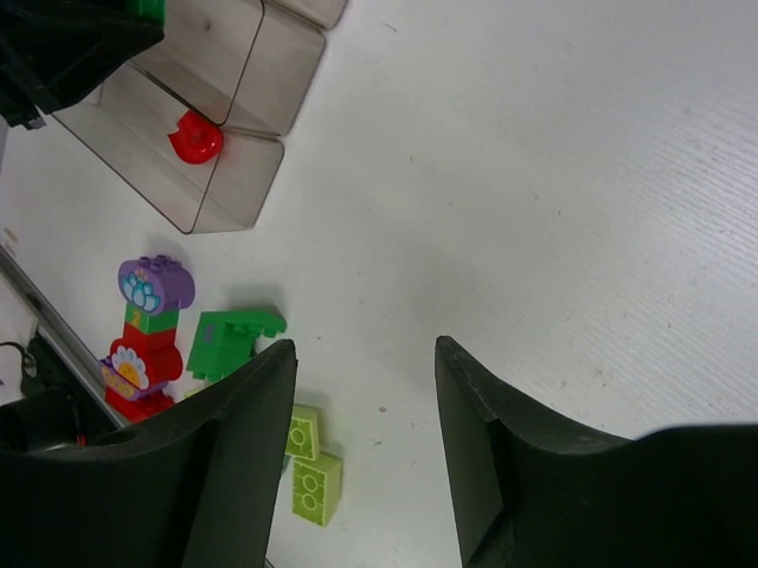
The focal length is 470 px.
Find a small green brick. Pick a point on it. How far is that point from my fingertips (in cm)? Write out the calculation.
Where the fingertips would meet: at (364, 348), depth ≈ 14.9 cm
Small green brick: at (316, 479), depth ≈ 34.5 cm
Ahead = object depth − fingertip depth = 34.5 − 14.9 = 19.6 cm
Right of the fingertips ≈ -4.2 cm
Down from the fingertips ≈ 12.3 cm
Straight-line distance = √(ahead² + right² + down²) = √(19.6² + (-4.2)² + 12.3²) = 23.5 cm
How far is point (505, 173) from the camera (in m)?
0.267
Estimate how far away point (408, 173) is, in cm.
29.6
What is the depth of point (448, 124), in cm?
27.9
